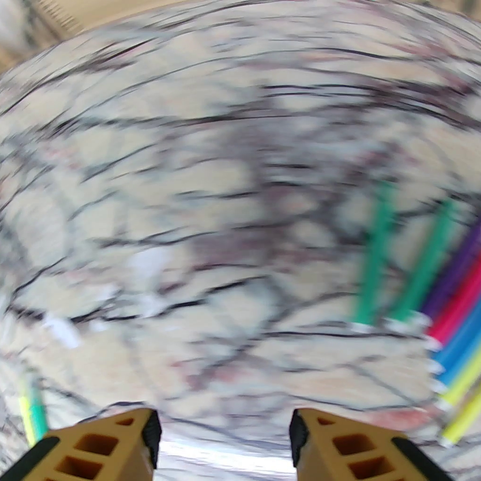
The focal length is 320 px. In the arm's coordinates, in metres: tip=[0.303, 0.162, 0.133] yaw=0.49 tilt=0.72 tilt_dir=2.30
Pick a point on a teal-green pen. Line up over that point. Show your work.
Teal-green pen: at (376, 248)
Going straight down, the gripper lands at: (269, 349)
Gap right in the image ~ 0.082 m
Gap up in the image ~ 0.069 m
Image right, in the arm's axes = (cos(yaw), sin(yaw)) = (cos(0.49), sin(0.49)) = (0.882, 0.471)
Image up, in the arm's axes = (-sin(yaw), cos(yaw)) = (-0.471, 0.882)
Move = gap right * image right + gap up * image up = 0.082 * (0.882, 0.471) + 0.069 * (-0.471, 0.882) = (0.040, 0.099) m
Target = tip + move = (0.303, 0.162) + (0.040, 0.099) = (0.343, 0.261) m
Distance to move = sqrt(0.040**2 + 0.099**2) = 0.107 m
Lined up to begin with (within 0.02 m)? 0.107 >= 0.02, so no
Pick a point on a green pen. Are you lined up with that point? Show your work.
Green pen: at (431, 256)
Going straight down, the gripper lands at: (269, 349)
Gap right in the image ~ 0.127 m
Gap up in the image ~ 0.060 m
Image right, in the arm's axes = (cos(yaw), sin(yaw)) = (cos(0.49), sin(0.49)) = (0.882, 0.471)
Image up, in the arm's axes = (-sin(yaw), cos(yaw)) = (-0.471, 0.882)
Move = gap right * image right + gap up * image up = 0.127 * (0.882, 0.471) + 0.060 * (-0.471, 0.882) = (0.084, 0.113) m
Target = tip + move = (0.303, 0.162) + (0.084, 0.113) = (0.387, 0.275) m
Distance to move = sqrt(0.084**2 + 0.113**2) = 0.141 m
Lined up (within 0.02 m)? 0.141 >= 0.02, so no
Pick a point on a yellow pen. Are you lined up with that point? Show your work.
Yellow pen: at (450, 439)
Going straight down, the gripper lands at: (269, 349)
Gap right in the image ~ 0.153 m
Gap up in the image ~ -0.093 m
Image right, in the arm's axes = (cos(yaw), sin(yaw)) = (cos(0.49), sin(0.49)) = (0.882, 0.471)
Image up, in the arm's axes = (-sin(yaw), cos(yaw)) = (-0.471, 0.882)
Move = gap right * image right + gap up * image up = 0.153 * (0.882, 0.471) + (-0.093) * (-0.471, 0.882) = (0.179, -0.010) m
Target = tip + move = (0.303, 0.162) + (0.179, -0.010) = (0.482, 0.152) m
Distance to move = sqrt(0.179**2 + (-0.010)**2) = 0.179 m
Lined up (within 0.02 m)? 0.179 >= 0.02, so no
